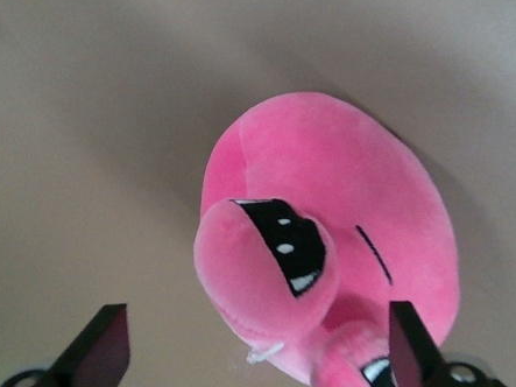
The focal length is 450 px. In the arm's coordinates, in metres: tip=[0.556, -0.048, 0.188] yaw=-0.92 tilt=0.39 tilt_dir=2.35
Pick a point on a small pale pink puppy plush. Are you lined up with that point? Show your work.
Small pale pink puppy plush: at (325, 226)
Going straight down, the gripper lands at: (291, 273)
Error right in the picture ≈ 0.003 m
Error up in the picture ≈ 0.007 m
Picture right, in the arm's axes = (cos(yaw), sin(yaw)) = (cos(-0.92), sin(-0.92)) = (0.606, -0.796)
Picture up, in the arm's axes = (-sin(yaw), cos(yaw)) = (0.796, 0.606)
Move = error right · picture right + error up · picture up = 0.003 · (0.606, -0.796) + 0.007 · (0.796, 0.606) = (0.007, 0.002) m
New position = tip + move = (0.556, -0.048) + (0.007, 0.002) = (0.563, -0.046) m
Length of the move = √(0.007² + 0.002²) = 0.007 m
Lined up (within 0.02 m)? 0.007 < 0.02, so yes
